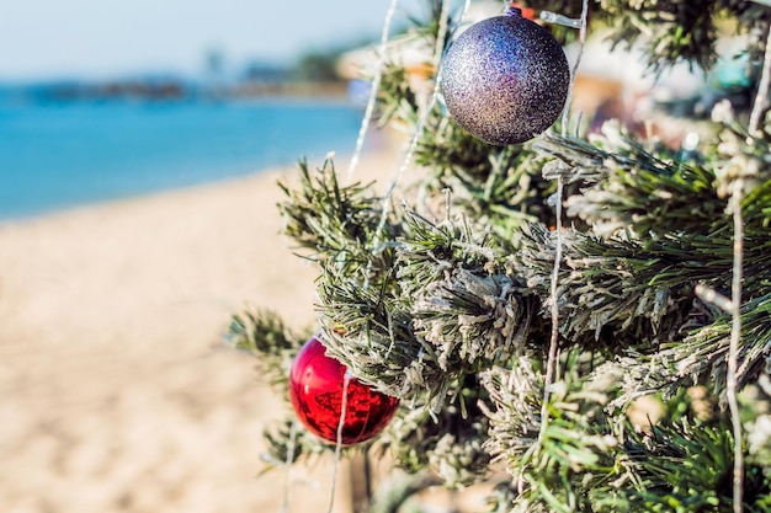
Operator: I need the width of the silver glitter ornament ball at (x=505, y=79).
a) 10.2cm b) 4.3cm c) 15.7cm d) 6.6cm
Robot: d) 6.6cm
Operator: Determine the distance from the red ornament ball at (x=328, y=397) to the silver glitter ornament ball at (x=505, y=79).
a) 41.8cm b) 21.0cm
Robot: b) 21.0cm
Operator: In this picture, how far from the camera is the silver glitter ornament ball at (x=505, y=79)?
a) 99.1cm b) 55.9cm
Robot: b) 55.9cm
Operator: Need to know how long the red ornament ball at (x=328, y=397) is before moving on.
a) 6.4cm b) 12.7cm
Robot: a) 6.4cm
